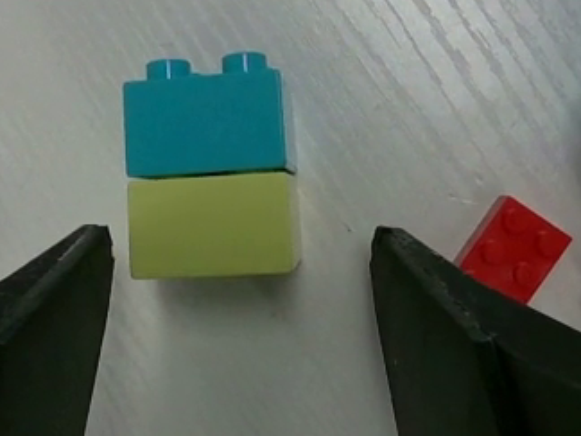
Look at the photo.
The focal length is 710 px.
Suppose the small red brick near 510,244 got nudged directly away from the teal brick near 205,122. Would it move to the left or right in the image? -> right
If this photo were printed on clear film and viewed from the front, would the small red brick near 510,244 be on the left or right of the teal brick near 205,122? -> right
